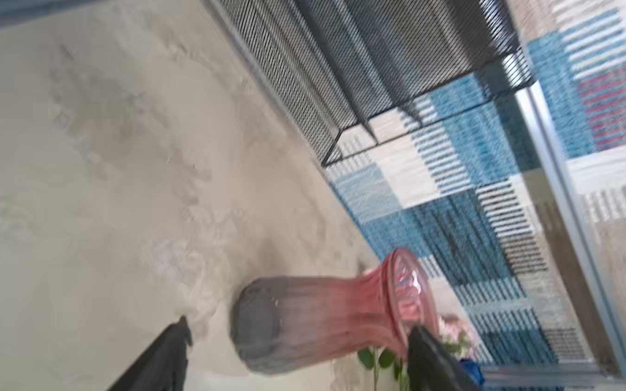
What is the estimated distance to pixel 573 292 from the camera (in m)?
0.723

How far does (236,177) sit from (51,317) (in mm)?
259

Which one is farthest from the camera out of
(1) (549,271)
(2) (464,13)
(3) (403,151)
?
(1) (549,271)

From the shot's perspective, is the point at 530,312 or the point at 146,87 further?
the point at 530,312

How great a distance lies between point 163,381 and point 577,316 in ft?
3.114

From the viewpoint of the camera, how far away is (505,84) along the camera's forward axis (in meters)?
0.509

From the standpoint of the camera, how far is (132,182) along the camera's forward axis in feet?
1.091

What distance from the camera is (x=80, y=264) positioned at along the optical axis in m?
0.277

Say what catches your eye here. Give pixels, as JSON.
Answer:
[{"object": "red glass vase", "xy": [328, 320]}]

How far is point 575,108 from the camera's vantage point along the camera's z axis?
0.500 meters

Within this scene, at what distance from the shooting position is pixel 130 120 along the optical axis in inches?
13.72

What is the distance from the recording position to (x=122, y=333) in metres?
0.292

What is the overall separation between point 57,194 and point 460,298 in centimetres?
85.6

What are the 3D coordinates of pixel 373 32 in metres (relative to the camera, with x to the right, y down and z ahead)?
(0.098, -0.252, 0.495)

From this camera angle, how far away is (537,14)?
43.9 centimetres

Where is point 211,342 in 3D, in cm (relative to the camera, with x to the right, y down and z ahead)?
(-11.6, 15.3, 36.2)

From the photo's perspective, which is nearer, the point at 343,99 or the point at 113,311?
the point at 113,311

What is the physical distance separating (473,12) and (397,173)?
31.3 centimetres
